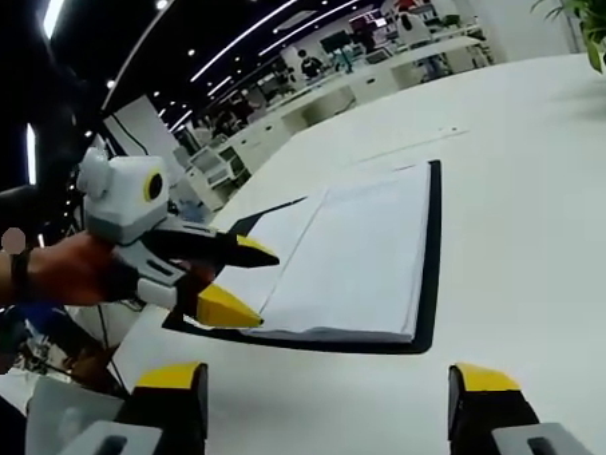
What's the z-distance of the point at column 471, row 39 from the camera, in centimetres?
173.3

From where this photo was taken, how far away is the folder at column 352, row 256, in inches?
12.6

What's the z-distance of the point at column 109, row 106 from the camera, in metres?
3.689

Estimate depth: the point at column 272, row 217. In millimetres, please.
578

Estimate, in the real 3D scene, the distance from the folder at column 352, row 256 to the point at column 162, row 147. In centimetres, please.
484.1

